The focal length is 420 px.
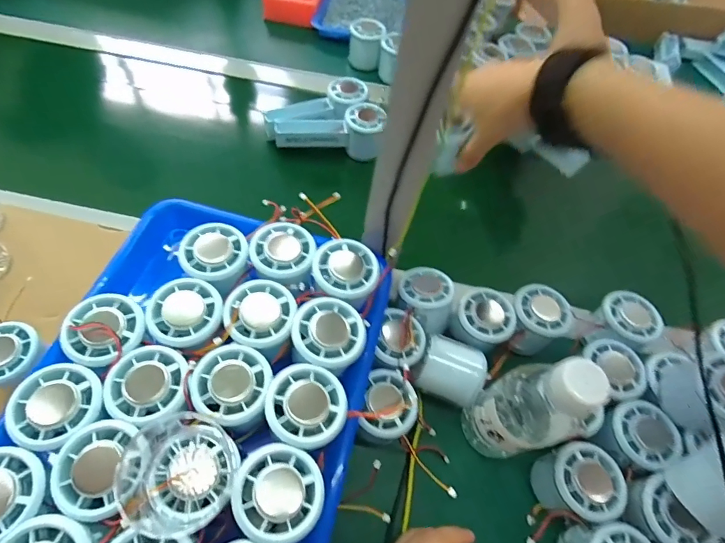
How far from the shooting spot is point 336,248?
0.37 meters

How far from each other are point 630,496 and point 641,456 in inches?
1.36

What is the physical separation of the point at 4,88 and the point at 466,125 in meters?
1.23

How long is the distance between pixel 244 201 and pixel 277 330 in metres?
0.73

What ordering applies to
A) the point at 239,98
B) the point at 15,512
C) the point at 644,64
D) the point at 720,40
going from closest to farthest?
the point at 15,512 < the point at 644,64 < the point at 720,40 < the point at 239,98

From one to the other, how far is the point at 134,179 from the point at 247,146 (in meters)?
0.60

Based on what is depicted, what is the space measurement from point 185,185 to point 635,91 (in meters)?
1.38

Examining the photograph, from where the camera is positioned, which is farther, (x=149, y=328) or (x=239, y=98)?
(x=239, y=98)

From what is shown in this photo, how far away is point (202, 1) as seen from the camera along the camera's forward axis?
847 mm

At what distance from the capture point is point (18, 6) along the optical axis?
78.6 cm

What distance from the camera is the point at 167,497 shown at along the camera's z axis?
25.7 cm

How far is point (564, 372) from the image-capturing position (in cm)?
27.4

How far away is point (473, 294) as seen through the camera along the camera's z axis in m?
0.44

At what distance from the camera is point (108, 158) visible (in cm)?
126.8

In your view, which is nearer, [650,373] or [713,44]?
[650,373]

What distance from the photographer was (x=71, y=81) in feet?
3.69

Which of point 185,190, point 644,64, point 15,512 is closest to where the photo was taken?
point 15,512

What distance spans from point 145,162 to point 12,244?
3.164 ft

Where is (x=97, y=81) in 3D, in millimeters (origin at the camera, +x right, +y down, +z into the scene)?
(-752, -538, 1160)

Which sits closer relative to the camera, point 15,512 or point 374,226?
point 15,512

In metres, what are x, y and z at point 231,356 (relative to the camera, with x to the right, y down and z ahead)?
(-0.099, 0.064, 0.312)

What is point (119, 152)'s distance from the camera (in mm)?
1276

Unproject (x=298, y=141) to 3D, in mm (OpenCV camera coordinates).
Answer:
(-88, -178, 573)
